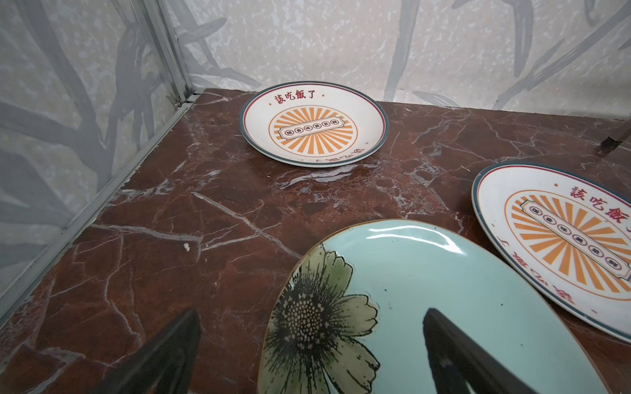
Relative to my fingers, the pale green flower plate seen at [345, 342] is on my right.
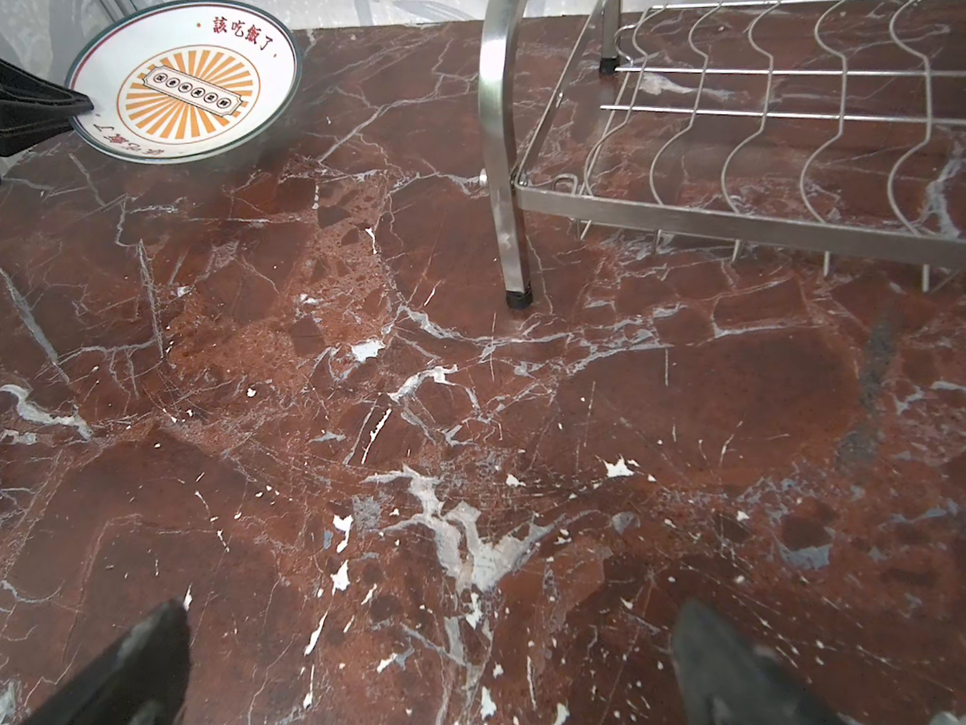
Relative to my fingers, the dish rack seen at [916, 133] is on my right.
